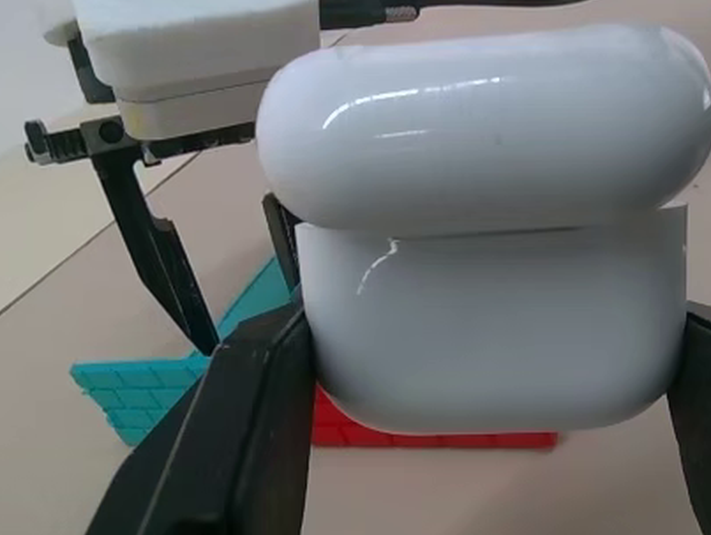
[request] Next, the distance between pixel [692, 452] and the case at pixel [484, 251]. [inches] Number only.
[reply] 1.5
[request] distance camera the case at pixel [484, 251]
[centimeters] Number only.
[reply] 8.2
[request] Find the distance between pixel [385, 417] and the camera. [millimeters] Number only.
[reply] 88
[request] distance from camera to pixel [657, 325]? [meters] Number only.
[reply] 0.081
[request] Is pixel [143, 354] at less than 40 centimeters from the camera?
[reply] Yes
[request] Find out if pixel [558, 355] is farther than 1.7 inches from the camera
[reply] Yes
